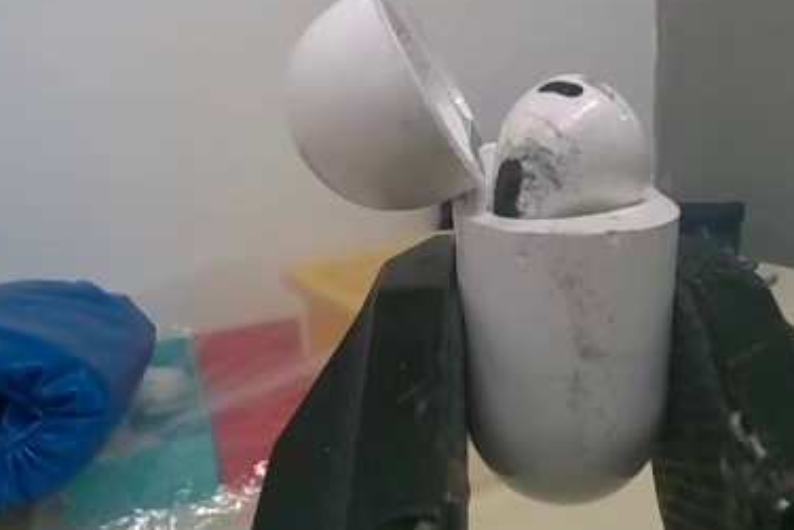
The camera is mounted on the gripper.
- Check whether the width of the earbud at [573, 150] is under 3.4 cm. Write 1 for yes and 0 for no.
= 1
